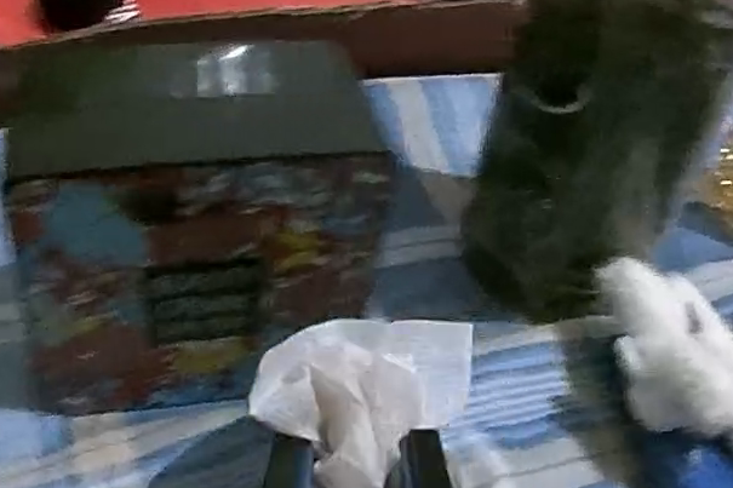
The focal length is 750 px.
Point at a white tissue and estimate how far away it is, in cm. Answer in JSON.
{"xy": [349, 388], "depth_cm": 12.8}
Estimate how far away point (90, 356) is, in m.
0.141
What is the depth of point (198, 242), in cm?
12.8
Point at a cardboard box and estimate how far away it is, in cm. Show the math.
Position in the image: (194, 202)
Opposite edges: (11, 228), (383, 226)
Size in pixels = √((383 − 11)² + (228 − 226)²) = 372 px
Real size ≈ 6.5 cm
Depth = focal length × real size ÷ size in pixels = 750 × 6.5 ÷ 372 = 13.1 cm
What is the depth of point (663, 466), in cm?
15.2
